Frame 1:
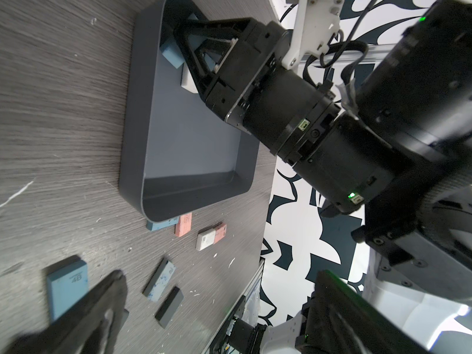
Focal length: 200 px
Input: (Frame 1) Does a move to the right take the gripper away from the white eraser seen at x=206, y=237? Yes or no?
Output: Yes.
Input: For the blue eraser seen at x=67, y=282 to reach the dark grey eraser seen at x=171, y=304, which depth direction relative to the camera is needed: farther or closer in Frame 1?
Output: farther
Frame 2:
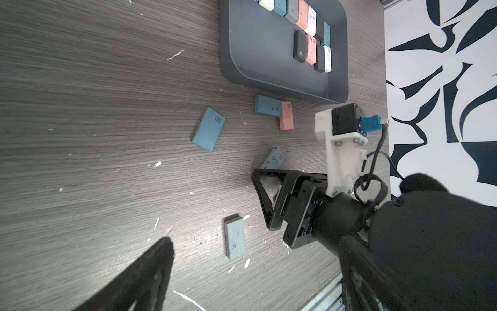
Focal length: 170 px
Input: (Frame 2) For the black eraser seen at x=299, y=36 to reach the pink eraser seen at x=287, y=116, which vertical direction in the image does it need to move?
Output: down
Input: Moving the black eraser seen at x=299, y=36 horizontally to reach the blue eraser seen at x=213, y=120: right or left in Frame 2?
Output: left
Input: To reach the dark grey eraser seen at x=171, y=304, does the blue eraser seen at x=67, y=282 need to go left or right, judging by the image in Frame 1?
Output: right
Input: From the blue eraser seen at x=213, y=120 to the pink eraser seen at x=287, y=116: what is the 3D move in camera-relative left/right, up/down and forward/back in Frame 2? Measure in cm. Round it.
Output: right by 11, up by 2, forward by 8
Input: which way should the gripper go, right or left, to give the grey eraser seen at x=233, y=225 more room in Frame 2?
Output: right
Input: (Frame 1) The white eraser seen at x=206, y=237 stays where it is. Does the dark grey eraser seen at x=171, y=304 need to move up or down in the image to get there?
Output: up
